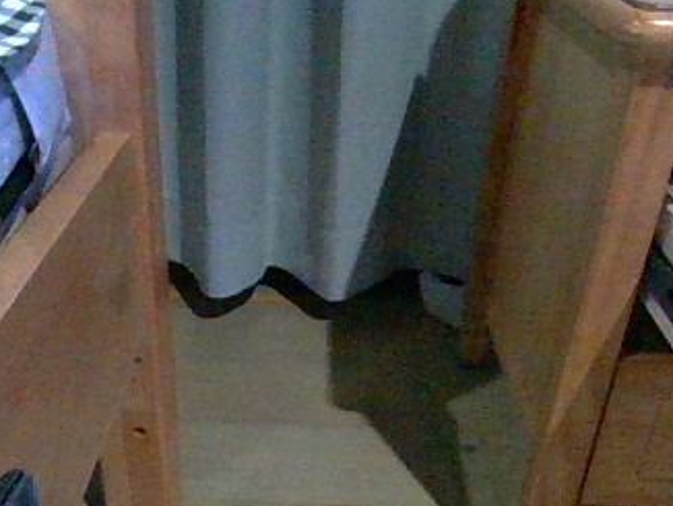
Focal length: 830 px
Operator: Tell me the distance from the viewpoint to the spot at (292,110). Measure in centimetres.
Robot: 99.6 centimetres.
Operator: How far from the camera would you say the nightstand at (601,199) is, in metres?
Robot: 0.533 metres.
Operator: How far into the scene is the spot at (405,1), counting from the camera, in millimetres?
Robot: 905 millimetres.
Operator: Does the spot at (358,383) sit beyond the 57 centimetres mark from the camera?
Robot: Yes.
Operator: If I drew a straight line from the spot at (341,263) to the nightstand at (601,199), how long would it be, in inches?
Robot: 21.2 inches.
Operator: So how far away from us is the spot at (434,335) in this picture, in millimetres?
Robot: 1089 millimetres.
